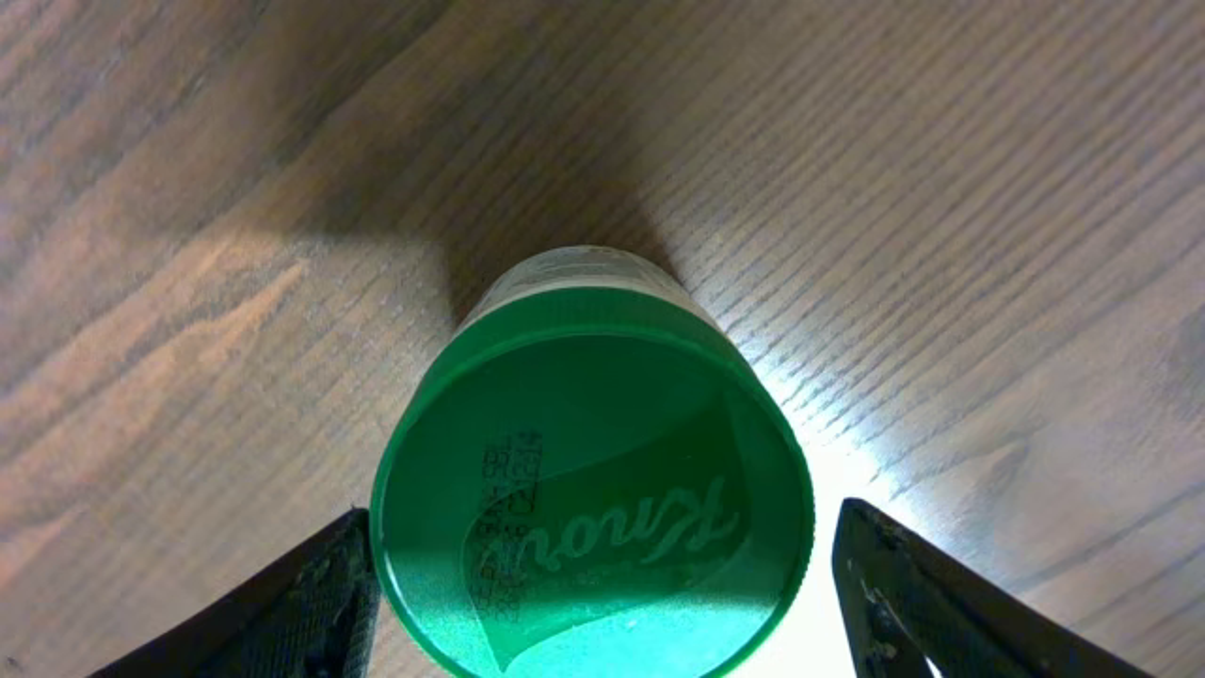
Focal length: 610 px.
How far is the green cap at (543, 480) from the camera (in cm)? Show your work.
Physical span ≈ 6.0 cm
Endpoints: (377, 480), (806, 480)
Span in the image = 806 − 377 = 429 px
Depth = focal length × physical span / span in the image = 610 × 6.0 / 429 = 8.5 cm
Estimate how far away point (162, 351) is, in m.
0.165
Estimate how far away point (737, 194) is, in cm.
16.0
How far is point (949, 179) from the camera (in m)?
0.161
